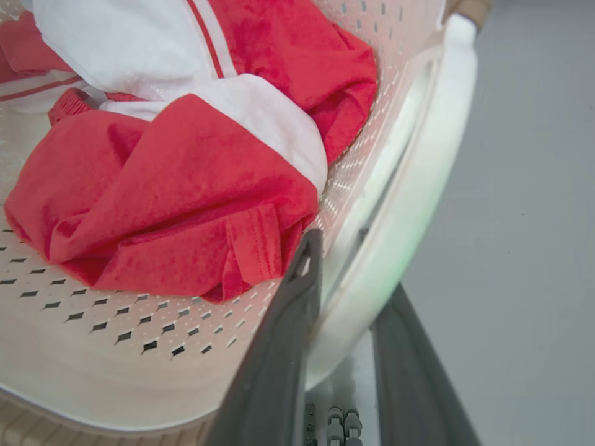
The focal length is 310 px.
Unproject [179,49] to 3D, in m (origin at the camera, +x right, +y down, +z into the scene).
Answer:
(-0.074, -0.110, 0.199)

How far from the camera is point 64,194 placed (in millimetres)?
180

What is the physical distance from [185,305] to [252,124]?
111 millimetres

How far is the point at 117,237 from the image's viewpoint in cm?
17.1

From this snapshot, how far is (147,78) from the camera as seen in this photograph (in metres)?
0.204

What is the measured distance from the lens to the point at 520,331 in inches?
12.18

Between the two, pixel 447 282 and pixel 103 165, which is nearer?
pixel 103 165

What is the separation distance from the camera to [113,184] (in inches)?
6.50

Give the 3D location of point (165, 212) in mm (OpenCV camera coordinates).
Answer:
(-68, -6, 168)

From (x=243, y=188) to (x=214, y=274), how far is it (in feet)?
0.169

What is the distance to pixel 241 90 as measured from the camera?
0.586 ft

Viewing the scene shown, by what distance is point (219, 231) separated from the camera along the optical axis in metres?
0.175

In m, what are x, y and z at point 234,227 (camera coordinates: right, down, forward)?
(-0.034, 0.002, 0.173)

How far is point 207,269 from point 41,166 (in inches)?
4.40

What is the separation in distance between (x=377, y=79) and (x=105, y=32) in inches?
6.97

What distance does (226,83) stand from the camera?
0.180 metres

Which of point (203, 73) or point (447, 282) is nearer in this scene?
point (203, 73)

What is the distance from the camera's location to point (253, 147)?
174 millimetres

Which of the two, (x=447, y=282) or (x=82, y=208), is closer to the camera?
(x=82, y=208)

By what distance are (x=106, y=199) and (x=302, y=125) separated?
0.372 ft

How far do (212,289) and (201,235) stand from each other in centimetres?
3.5
